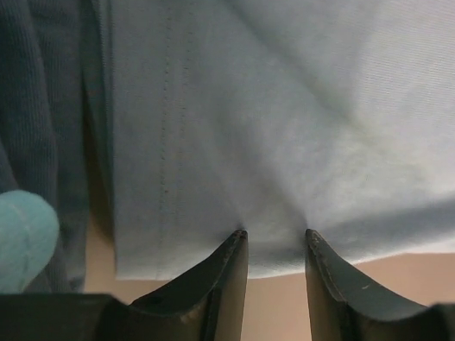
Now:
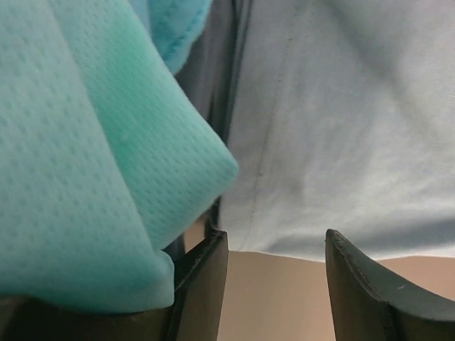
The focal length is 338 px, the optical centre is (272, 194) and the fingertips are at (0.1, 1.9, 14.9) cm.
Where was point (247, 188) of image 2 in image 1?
[149, 209]
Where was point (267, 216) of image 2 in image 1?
[181, 240]
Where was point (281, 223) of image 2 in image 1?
[200, 246]
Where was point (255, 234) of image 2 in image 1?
[170, 262]
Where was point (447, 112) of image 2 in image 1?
[368, 104]
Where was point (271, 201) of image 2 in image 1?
[184, 221]
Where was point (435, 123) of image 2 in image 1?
[357, 117]
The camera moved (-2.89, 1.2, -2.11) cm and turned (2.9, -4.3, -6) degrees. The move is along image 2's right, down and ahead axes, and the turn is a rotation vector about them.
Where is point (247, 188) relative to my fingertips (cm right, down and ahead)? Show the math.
Match in image 1: (149, 209)
Lens distortion: small
With the camera's turn undone = (149, 209) rotated by (-2.9, 4.3, 6) degrees = (175, 214)
Shift in x = 175 - 247 = -72 px
Pixels from centre = 175 - 272 = -97 px
Depth = (focal length * move right - pixels from centre * move ahead) / shift = (338 * (-2.89) - (-97) * (-2.11)) / (-72) = (-976.82 - 204.67) / (-72) = -1181.49 / (-72) = 16.4 cm
Right of the camera = (x - centre x) * depth / focal length = (247 - 272) * 16.4 / 338 = -1.2 cm
Down from the camera = (y - centre y) * depth / focal length = (188 - 194) * 16.4 / 338 = -0.3 cm
Offset = (right, down, depth) - fingertips = (-1.2, -0.3, 16.4) - (0.1, 1.9, 14.9) = (-1.3, -2.2, 1.5) cm
Would closing now pinch that exact spot? no
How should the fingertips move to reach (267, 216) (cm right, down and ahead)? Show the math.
Match in image 1: (181, 240)
Lens distortion: small
With the camera's turn undone = (181, 240) rotated by (-2.9, 4.3, 6) degrees = (202, 248)
Shift in x = 202 - 267 = -65 px
Pixels from centre = 202 - 272 = -70 px
Depth = (focal length * move right - pixels from centre * move ahead) / shift = (338 * (-2.89) - (-70) * (-2.11)) / (-65) = (-976.82 - 147.7) / (-65) = -1124.52 / (-65) = 17.3 cm
Right of the camera = (x - centre x) * depth / focal length = (267 - 272) * 17.3 / 338 = -0.3 cm
Down from the camera = (y - centre y) * depth / focal length = (216 - 194) * 17.3 / 338 = 1.1 cm
Offset = (right, down, depth) - fingertips = (-0.3, 1.1, 17.3) - (0.1, 1.9, 14.9) = (-0.4, -0.8, 2.4) cm
Would closing now pinch that exact spot? no
